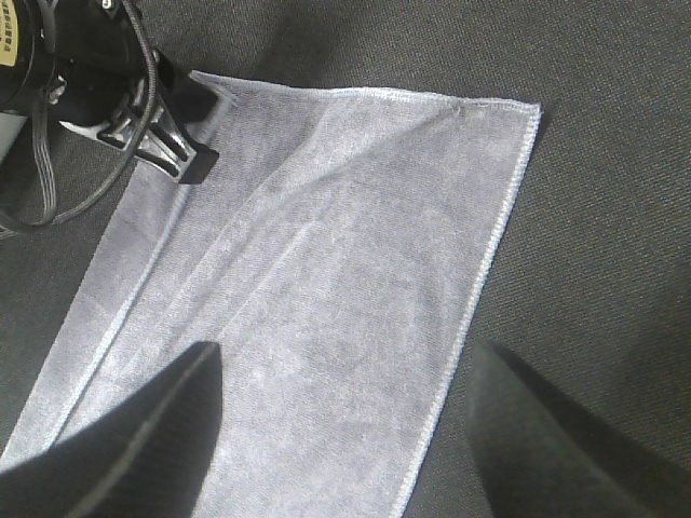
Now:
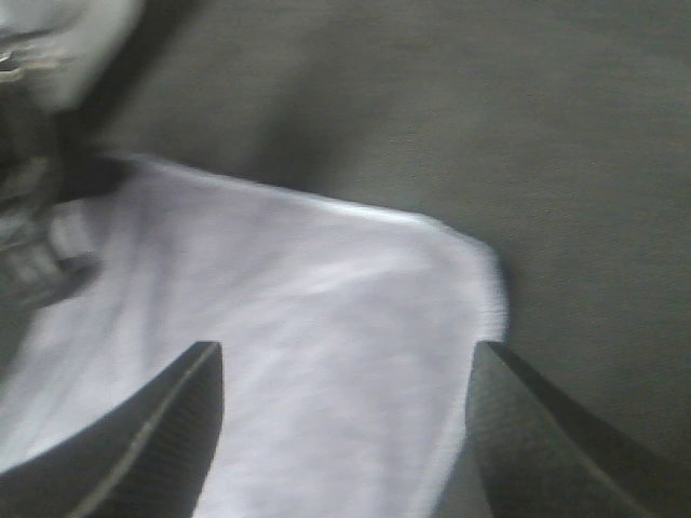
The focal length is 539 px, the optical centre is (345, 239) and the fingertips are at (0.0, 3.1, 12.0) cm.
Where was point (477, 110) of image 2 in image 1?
out of view
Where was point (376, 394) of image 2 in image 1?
[408, 247]
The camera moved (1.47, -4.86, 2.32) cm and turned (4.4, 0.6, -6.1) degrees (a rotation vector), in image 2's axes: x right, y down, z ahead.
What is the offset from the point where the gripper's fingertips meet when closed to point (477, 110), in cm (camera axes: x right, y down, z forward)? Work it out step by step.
Same point in image 1: out of view, so can't triangulate
Depth ≈ 31.0 cm
Right of the camera = (x - centre x) * depth / focal length = (477 - 345) * 31.0 / 539 = 7.6 cm
Down from the camera = (y - centre y) * depth / focal length = (110 - 239) * 31.0 / 539 = -7.4 cm
Offset = (right, down, depth) - fingertips = (7.6, -7.4, 31.0) - (0.0, 3.1, 12.0) = (7.6, -10.5, 19.0) cm
Would closing now pinch that exact spot? no
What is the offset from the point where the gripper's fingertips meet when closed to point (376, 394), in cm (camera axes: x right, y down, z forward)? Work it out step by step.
Same point in image 1: (408, 247)
Lens distortion: small
Without the rotation = (408, 247) rotated by (-4.4, -0.6, 6.1) degrees = (399, 295)
Disparity in y = 295 - 394 = -99 px
Pixels from centre = 295 - 239 = 56 px
Depth = (focal length * move down - pixels from centre * move ahead) / disparity = (539 * (-4.86) - 56 * 2.32) / (-99) = (-2619.54 - 129.92) / (-99) = -2749.46 / (-99) = 27.8 cm
Right of the camera = (x - centre x) * depth / focal length = (376 - 345) * 27.8 / 539 = 1.6 cm
Down from the camera = (y - centre y) * depth / focal length = (394 - 239) * 27.8 / 539 = 8.0 cm
Offset = (right, down, depth) - fingertips = (1.6, 8.0, 27.8) - (0.0, 3.1, 12.0) = (1.6, 4.9, 15.8) cm
Would closing now pinch that exact spot? no
